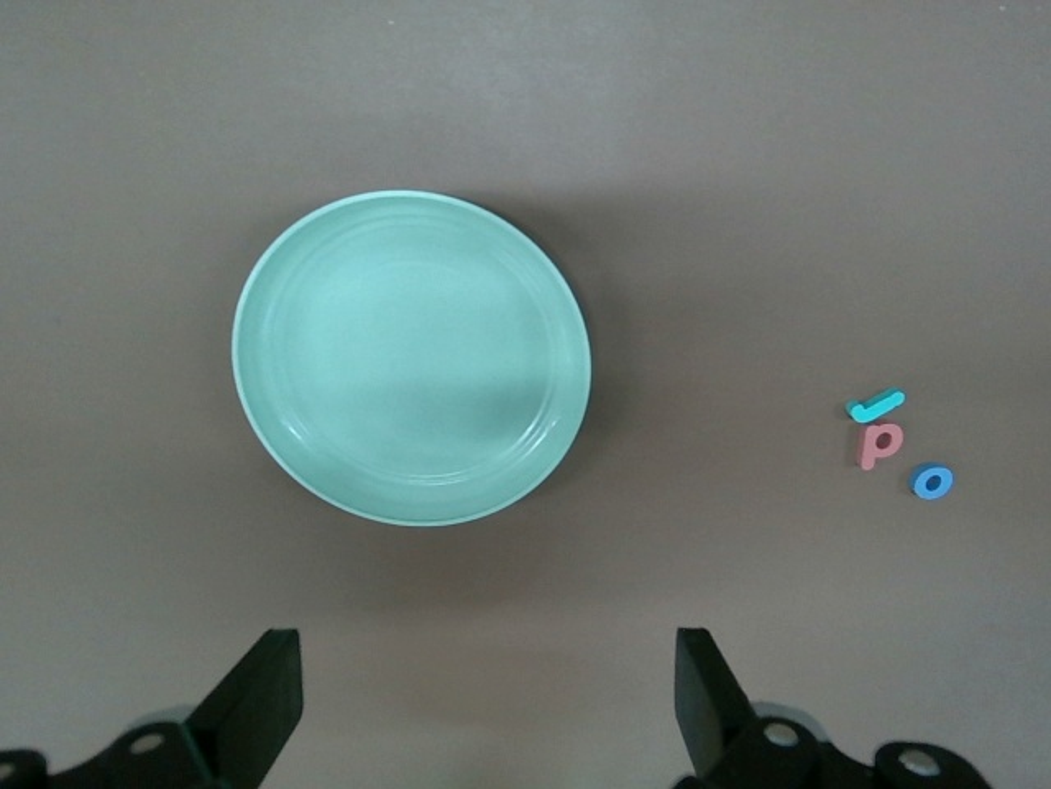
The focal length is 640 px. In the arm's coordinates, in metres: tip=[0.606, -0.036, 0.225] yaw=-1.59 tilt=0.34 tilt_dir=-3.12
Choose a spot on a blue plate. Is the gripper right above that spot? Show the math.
Blue plate: at (414, 360)
Going straight down, the gripper lands at: (505, 346)
Offset right in the picture ≈ -0.053 m
Offset up in the picture ≈ -0.007 m
Picture right, in the arm's axes = (cos(yaw), sin(yaw)) = (cos(-1.59), sin(-1.59)) = (-0.019, -1.000)
Picture up, in the arm's axes = (-sin(yaw), cos(yaw)) = (1.000, -0.019)
Move = offset right · picture right + offset up · picture up = -0.053 · (-0.019, -1.000) + (-0.007) · (1.000, -0.019) = (-0.006, 0.053) m
Target = tip + move = (0.606, -0.036) + (-0.006, 0.053) = (0.600, 0.017) m
Distance to move = √((-0.006)² + 0.053²) = 0.053 m
Lined up (within 0.02 m)? 0.053 ≥ 0.02, so no
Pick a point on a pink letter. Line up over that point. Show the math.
Pink letter: at (881, 439)
Going straight down, the gripper lands at: (505, 346)
Offset right in the picture ≈ 0.237 m
Offset up in the picture ≈ -0.069 m
Picture right, in the arm's axes = (cos(yaw), sin(yaw)) = (cos(-1.59), sin(-1.59)) = (-0.019, -1.000)
Picture up, in the arm's axes = (-sin(yaw), cos(yaw)) = (1.000, -0.019)
Move = offset right · picture right + offset up · picture up = 0.237 · (-0.019, -1.000) + (-0.069) · (1.000, -0.019) = (-0.074, -0.236) m
Target = tip + move = (0.606, -0.036) + (-0.074, -0.236) = (0.532, -0.272) m
Distance to move = √((-0.074)² + (-0.236)²) = 0.247 m
Already lined up (within 0.02 m)? 0.247 ≥ 0.02, so no
